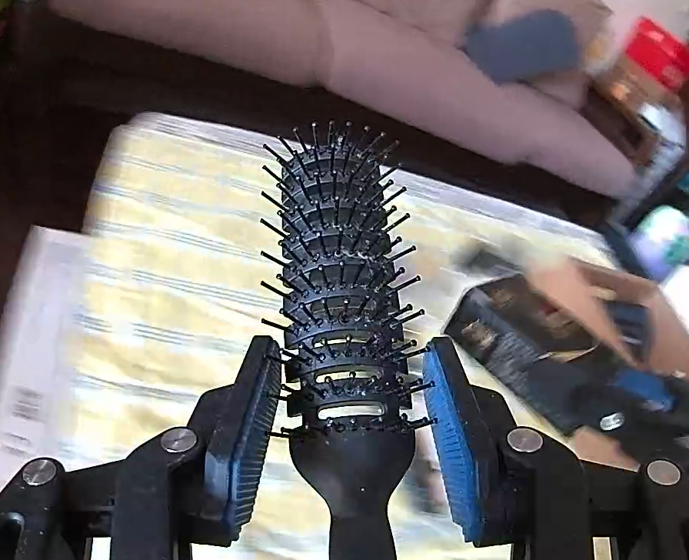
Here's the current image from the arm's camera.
What's the depth to point [498, 458] in cm? Format: JSON
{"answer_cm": 7.9}
How far back from the lens is the black vented hairbrush at pixel [339, 236] in cm? Format: JSON
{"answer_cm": 14.1}
Could you estimate how far the yellow striped tablecloth at pixel [170, 275] is from the camera in cm? Format: JSON
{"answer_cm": 33.0}
Tell me how far it is between the yellow striped tablecloth at pixel [170, 275] and the black vented hairbrush at pixel [339, 236]. Give it in cm. Format: JSON
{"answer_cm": 22.7}
More than 50 centimetres between the camera and point [0, 192]? Format: JSON
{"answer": true}
Find the distance between point [315, 543] and the camera. Give it in cm. Format: JSON
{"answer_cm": 24.8}
How long would a straight line from point [315, 543] to point [105, 452] be in cm? Format: JSON
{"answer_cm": 12.9}
Quick check: how far is point [483, 311] from point [300, 385] in cm? Format: JSON
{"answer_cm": 8.9}
